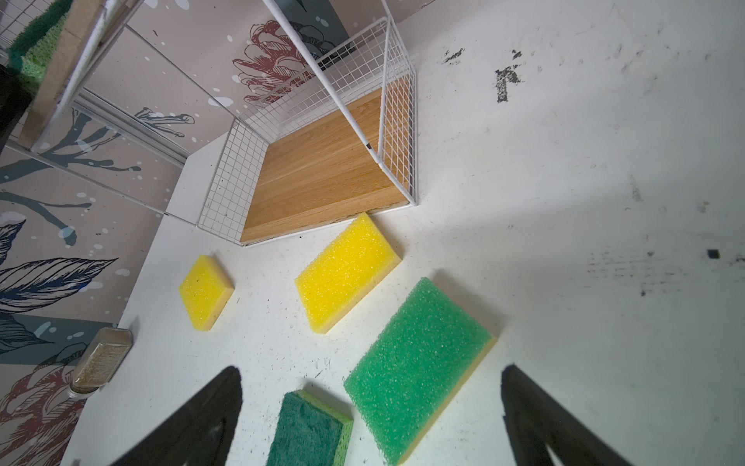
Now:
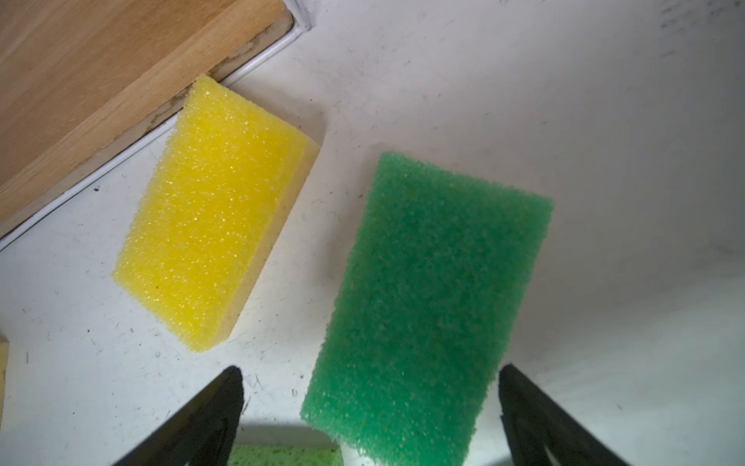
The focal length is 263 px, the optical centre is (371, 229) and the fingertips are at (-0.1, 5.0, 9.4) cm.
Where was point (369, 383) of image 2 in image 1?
[378, 383]
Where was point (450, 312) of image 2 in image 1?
[426, 366]
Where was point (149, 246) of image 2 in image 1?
[314, 274]
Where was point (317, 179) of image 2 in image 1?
[394, 275]
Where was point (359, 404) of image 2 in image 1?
[370, 391]
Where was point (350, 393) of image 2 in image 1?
[368, 384]
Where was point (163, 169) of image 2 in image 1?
[333, 244]
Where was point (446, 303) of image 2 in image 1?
[426, 360]
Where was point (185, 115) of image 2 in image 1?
[350, 226]
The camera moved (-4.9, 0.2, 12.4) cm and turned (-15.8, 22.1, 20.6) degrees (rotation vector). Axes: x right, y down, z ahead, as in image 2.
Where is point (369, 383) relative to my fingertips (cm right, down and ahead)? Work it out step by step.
Match in image 1: (378, 383)
Lens distortion: small, but non-square pixels can throw off triangulation
Depth ≈ 11.2 cm
Right of the camera ≈ -0.1 cm
Down from the camera ≈ 6.2 cm
From the fingertips = (right, down, depth) - fingertips = (-0.1, 6.2, 11.2) - (-0.1, 5.0, 9.4) = (0.0, 1.2, 1.8) cm
Would closing now pinch that exact spot? no
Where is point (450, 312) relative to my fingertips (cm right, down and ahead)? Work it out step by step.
Match in image 1: (426, 366)
Lens distortion: small
Corrected for the turn = (426, 366) rotated by (15.8, -22.1, -20.6) degrees = (352, 274)
Parallax in x = 352 - 450 = -98 px
Pixels from centre = 352 - 371 = -19 px
Depth = (focal length × move right - pixels from centre × move ahead) / parallax = (263 × (-4.9) - (-19) × 12.4) / (-98) = (-1288.7 - (-235.6)) / (-98) = -1053.1 / (-98) = 10.7 cm
Right of the camera ≈ 3.2 cm
Down from the camera ≈ 3.2 cm
From the fingertips = (right, down, depth) - fingertips = (3.2, 3.2, 10.7) - (-0.1, 5.0, 9.4) = (3.3, -1.8, 1.3) cm
Would closing now pinch that exact spot? no
